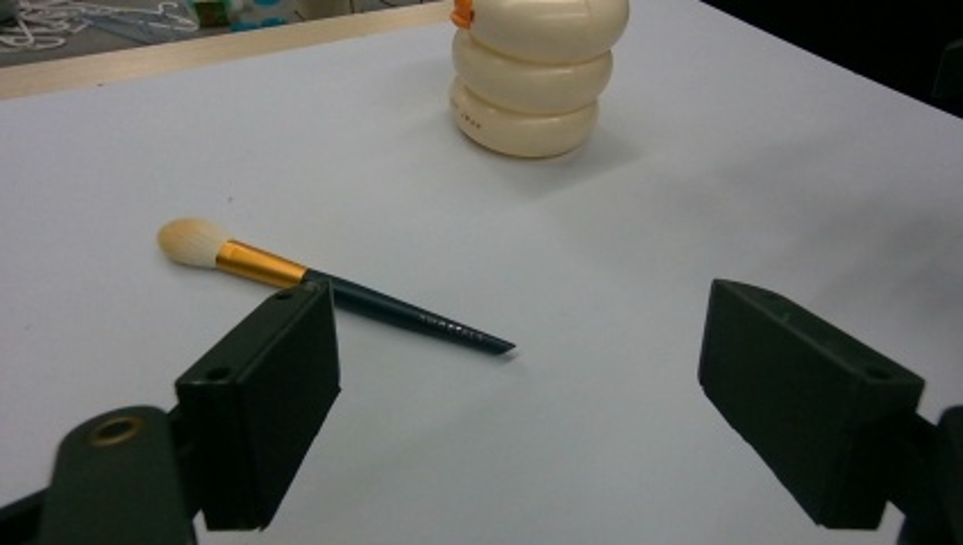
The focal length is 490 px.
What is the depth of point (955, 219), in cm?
33.6
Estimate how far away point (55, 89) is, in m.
0.352
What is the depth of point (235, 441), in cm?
6.5
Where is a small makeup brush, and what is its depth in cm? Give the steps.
Pixel: (198, 244)
Opposite edges: (159, 231), (513, 348)
Apparent size = √((513 − 159)² + (348 − 231)²) = 373 px
Actual size ≈ 18.2 cm
Depth = focal length × actual size / apparent size = 490 × 18.2 / 373 = 23.9 cm
